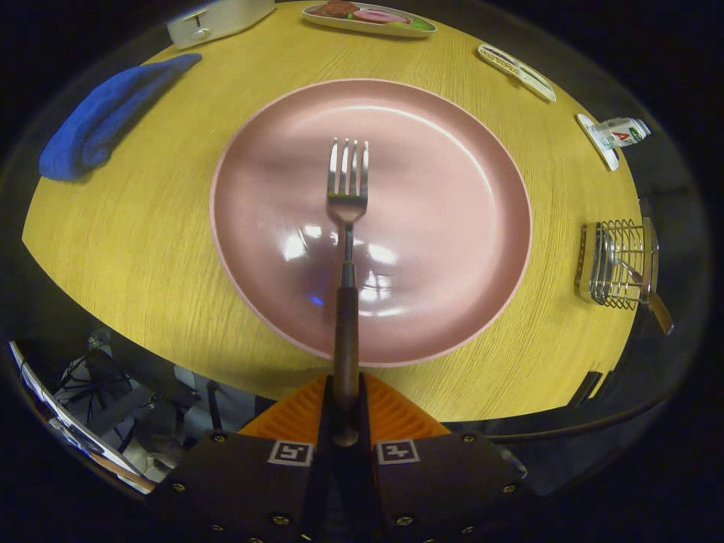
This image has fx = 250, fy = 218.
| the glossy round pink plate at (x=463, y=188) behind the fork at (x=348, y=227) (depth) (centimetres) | 2 |
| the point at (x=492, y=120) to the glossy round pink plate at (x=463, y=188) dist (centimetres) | 14 |
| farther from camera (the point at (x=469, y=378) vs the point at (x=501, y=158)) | point at (x=469, y=378) |
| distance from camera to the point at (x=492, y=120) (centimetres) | 19 |
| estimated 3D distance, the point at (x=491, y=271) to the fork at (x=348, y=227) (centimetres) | 11 |
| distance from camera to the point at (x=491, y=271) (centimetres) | 16 |
